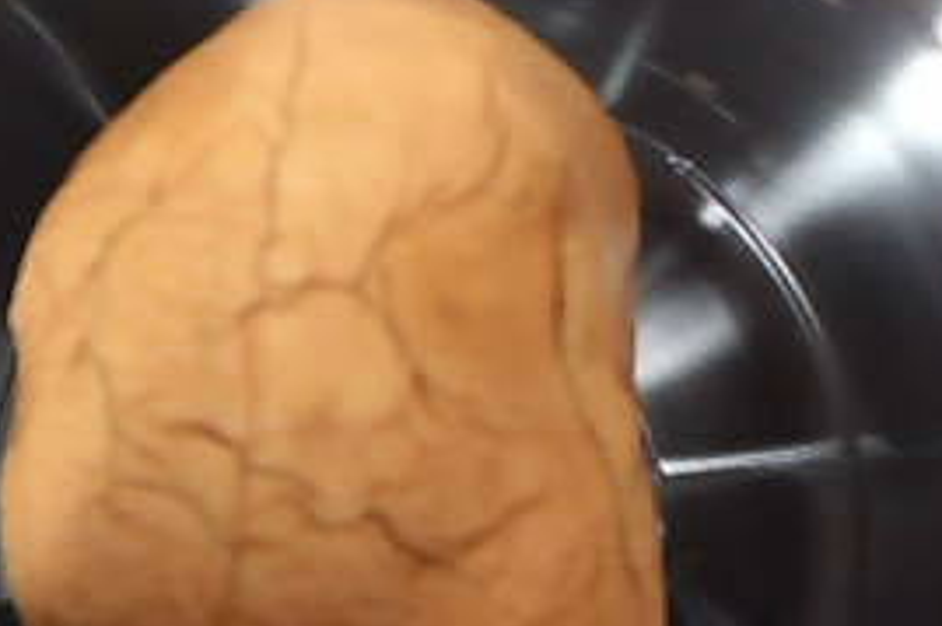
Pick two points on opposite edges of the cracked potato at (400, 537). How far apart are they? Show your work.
Actual size ≈ 4.5 cm
Edge pixels: (0, 568), (660, 518)
Size in the image = sqrt((660 - 0)^2 + (568 - 518)^2) = 662 px
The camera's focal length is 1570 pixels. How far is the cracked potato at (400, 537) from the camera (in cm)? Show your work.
Distance = focal length * actual size / size in the image = 1570 * 4.5 / 662 = 10.7 cm
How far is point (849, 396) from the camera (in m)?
0.189
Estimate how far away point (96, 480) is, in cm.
10.4
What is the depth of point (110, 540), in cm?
10.3
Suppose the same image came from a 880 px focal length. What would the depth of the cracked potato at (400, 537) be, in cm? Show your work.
Distance = focal length * actual size / size in the image = 880 * 4.5 / 662 = 6.0 cm
